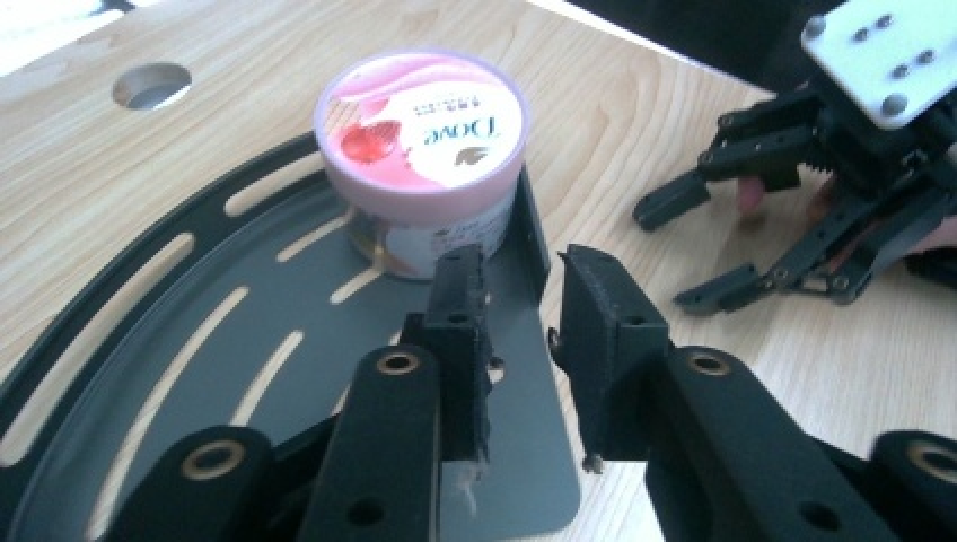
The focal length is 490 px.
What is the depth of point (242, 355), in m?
0.230
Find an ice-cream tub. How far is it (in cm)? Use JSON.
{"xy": [420, 118], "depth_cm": 21.9}
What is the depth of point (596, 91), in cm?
34.9
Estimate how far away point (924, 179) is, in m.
0.202
